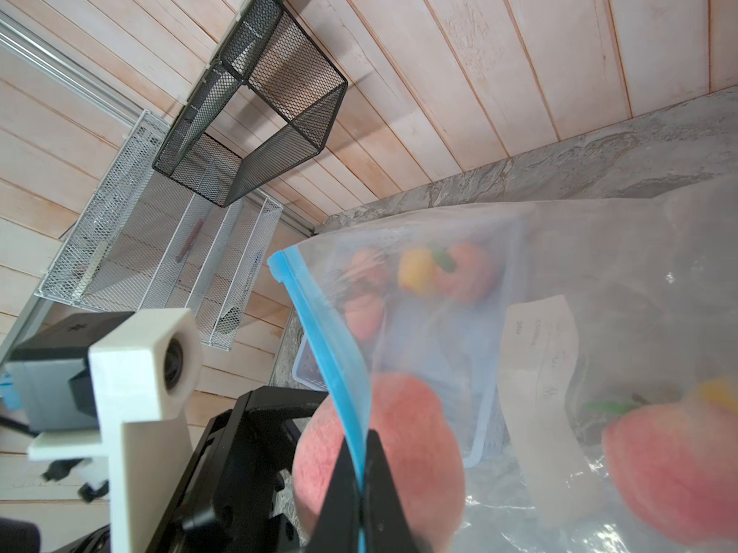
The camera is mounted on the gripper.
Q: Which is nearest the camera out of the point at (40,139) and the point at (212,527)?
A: The point at (212,527)
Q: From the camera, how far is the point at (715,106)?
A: About 333 millimeters
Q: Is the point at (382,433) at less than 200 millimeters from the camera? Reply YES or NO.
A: YES
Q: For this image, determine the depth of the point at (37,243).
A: About 542 millimeters
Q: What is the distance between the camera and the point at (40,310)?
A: About 524 millimeters
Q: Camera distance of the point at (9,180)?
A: About 521 millimeters
